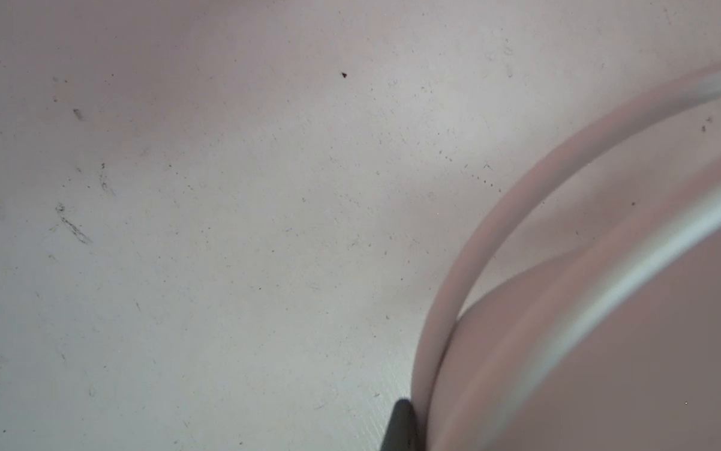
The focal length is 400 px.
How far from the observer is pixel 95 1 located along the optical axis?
206 millimetres

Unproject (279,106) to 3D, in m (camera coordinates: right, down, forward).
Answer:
(-0.039, -0.056, 0.206)

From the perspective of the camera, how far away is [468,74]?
7.71 inches

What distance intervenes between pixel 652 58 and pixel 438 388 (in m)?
0.202

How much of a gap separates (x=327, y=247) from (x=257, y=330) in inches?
2.17

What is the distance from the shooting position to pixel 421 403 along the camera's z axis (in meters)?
0.091

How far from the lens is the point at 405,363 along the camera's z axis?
8.72 inches

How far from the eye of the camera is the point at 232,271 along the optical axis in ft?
0.725

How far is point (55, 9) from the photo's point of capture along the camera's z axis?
0.209 m

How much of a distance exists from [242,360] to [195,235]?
6.5cm

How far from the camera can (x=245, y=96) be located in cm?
20.7

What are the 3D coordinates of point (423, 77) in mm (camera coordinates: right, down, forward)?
(33, -71, 198)

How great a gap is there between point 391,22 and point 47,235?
0.644 ft

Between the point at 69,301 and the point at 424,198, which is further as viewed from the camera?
the point at 69,301

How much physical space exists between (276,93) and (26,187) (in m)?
0.127

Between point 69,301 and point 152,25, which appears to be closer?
point 152,25

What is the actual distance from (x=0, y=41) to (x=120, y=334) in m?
0.142

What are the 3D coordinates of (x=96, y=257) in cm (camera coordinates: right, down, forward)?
(-12.9, 1.4, 22.5)

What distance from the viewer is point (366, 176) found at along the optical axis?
0.682 ft

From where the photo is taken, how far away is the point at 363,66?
7.87 inches

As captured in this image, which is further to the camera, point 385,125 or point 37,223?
point 37,223
